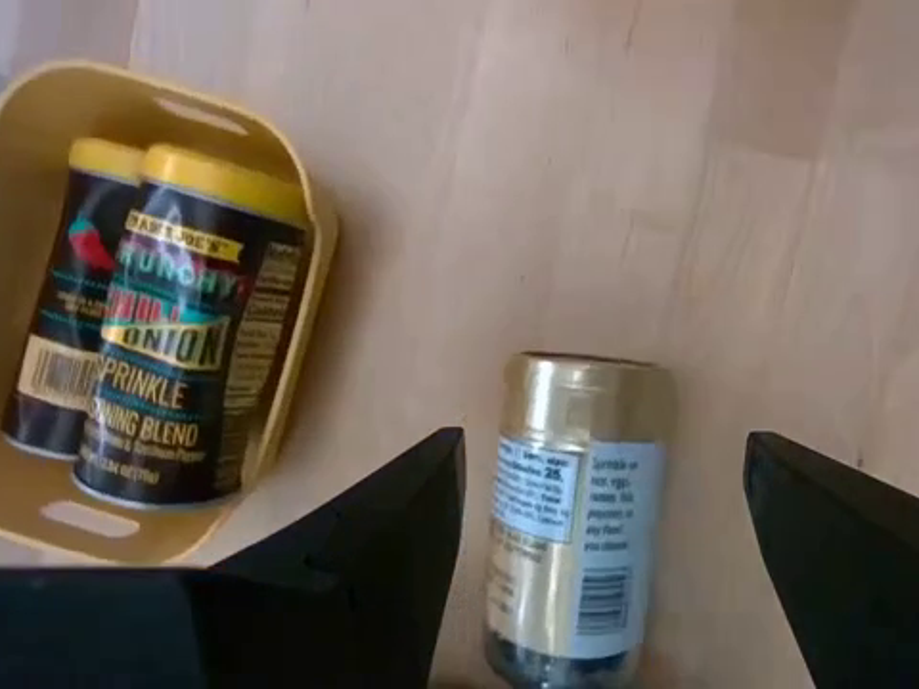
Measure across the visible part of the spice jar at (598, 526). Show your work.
True size: about 5.5 cm
Edges: (494, 515), (656, 533)
Apparent size = sqrt((656 - 494)^2 + (533 - 515)^2) = 163 px
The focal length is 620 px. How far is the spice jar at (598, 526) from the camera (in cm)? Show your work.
Distance from the camera = focal length * true size / apparent size = 620 * 5.5 / 163 = 20.9 cm
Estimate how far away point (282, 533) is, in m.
0.069
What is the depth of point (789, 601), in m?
0.091
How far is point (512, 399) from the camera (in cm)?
20.9
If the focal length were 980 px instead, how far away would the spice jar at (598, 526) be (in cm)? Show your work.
Distance from the camera = focal length * true size / apparent size = 980 * 5.5 / 163 = 33.1 cm
